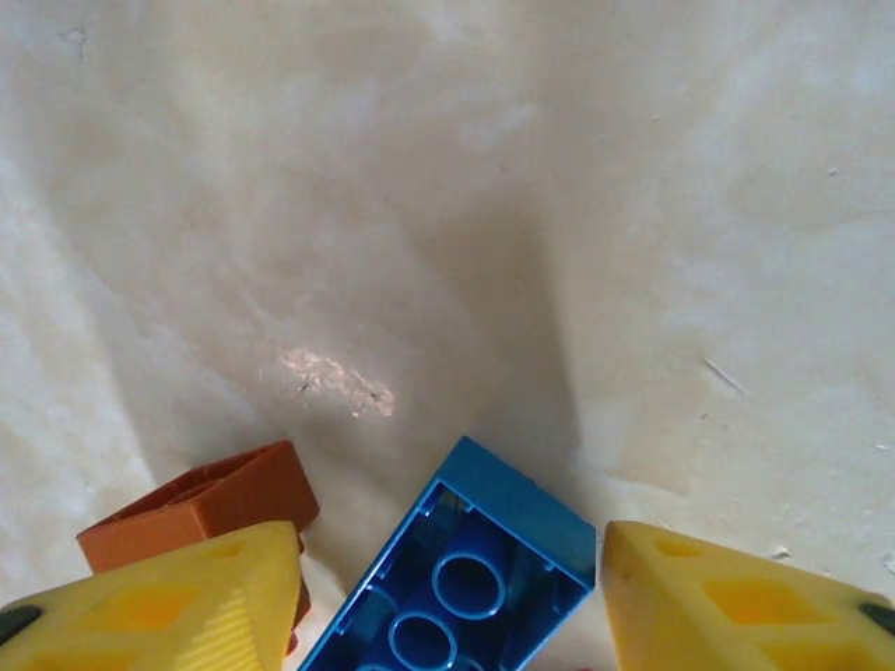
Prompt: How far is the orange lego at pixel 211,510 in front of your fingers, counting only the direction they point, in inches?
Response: About 0.3 in

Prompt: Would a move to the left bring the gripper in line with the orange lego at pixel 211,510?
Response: Yes

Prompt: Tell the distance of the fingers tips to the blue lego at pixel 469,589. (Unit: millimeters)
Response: About 11 mm

